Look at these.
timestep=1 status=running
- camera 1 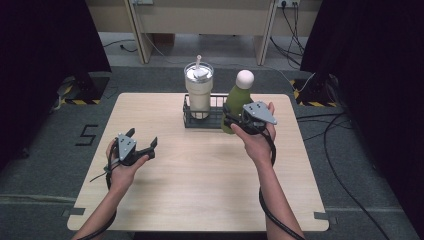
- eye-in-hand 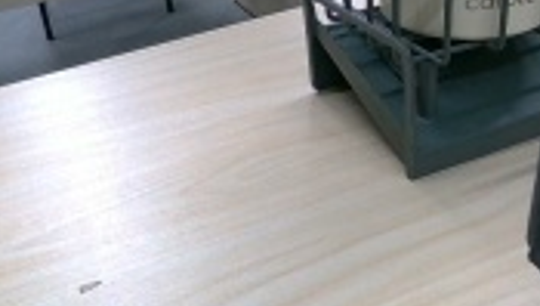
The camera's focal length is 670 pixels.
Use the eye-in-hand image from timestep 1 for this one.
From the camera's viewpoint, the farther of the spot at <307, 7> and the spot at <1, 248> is the spot at <307, 7>.
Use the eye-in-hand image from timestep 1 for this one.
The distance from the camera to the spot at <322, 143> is 0.329 m.
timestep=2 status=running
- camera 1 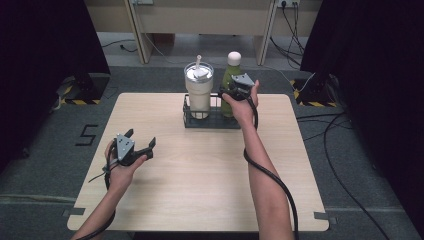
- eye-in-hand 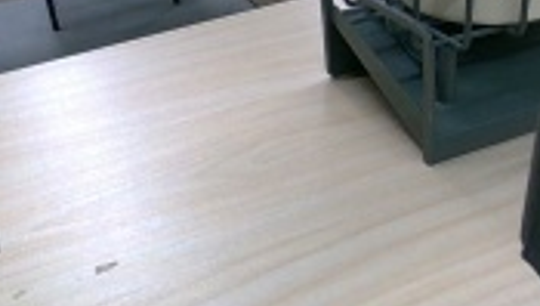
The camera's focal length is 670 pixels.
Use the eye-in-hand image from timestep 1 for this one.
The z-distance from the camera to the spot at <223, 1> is 2.319 m.
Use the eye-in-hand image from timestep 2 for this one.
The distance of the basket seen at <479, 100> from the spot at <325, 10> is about 0.093 m.
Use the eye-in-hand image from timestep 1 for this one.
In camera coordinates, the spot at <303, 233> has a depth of 0.275 m.
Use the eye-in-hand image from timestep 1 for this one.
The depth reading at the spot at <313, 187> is 0.301 m.
